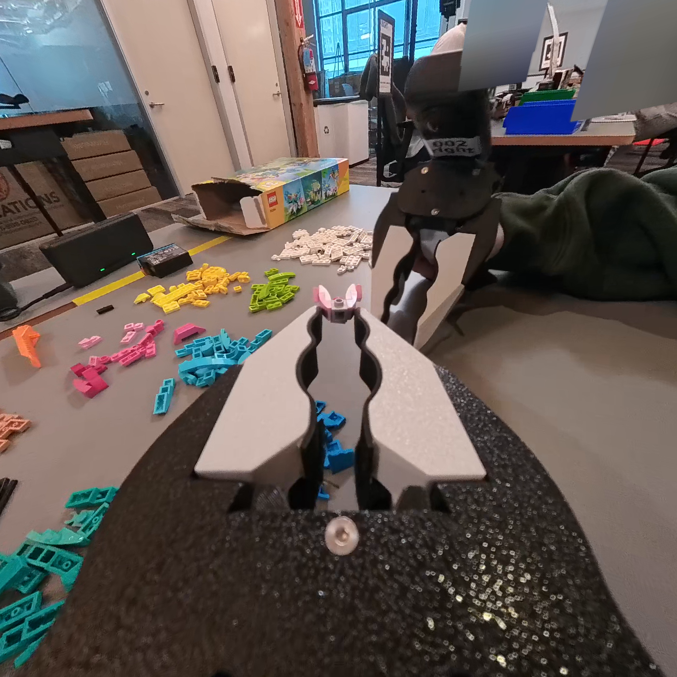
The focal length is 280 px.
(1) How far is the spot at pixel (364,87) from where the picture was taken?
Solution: 161 centimeters
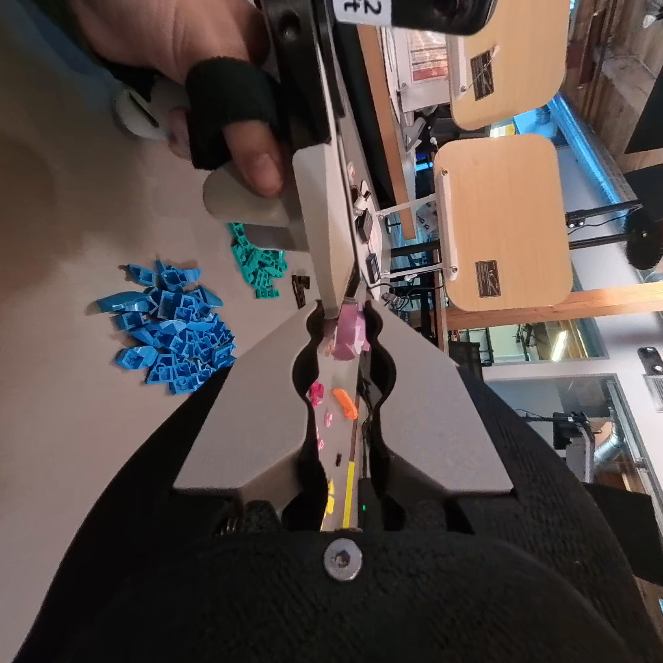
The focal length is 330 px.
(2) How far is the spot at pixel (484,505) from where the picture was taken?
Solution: 6 centimeters
